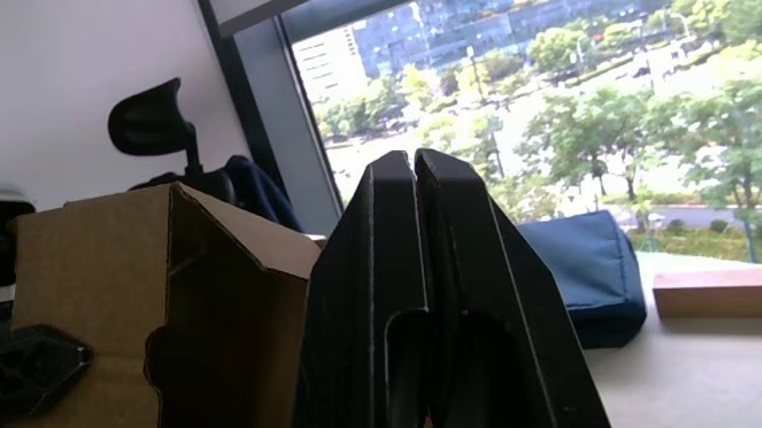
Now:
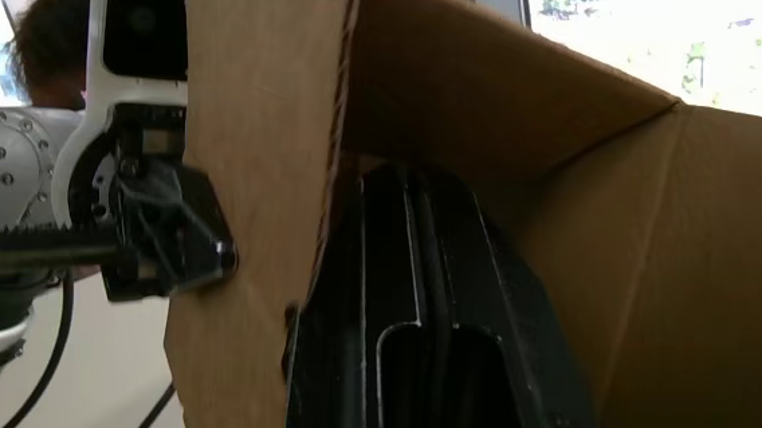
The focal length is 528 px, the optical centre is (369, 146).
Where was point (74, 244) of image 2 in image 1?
out of view
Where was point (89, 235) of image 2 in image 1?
out of view
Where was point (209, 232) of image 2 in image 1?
on the gripper
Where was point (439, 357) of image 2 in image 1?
on the gripper
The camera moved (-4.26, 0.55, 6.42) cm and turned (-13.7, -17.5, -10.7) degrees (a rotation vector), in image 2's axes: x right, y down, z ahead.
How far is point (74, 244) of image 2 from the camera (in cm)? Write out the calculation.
In image 1: out of view, so can't triangulate
Depth by eye ≈ 14.8 cm
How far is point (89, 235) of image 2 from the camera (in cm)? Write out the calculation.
In image 1: out of view, so can't triangulate
Depth by eye ≈ 15.1 cm
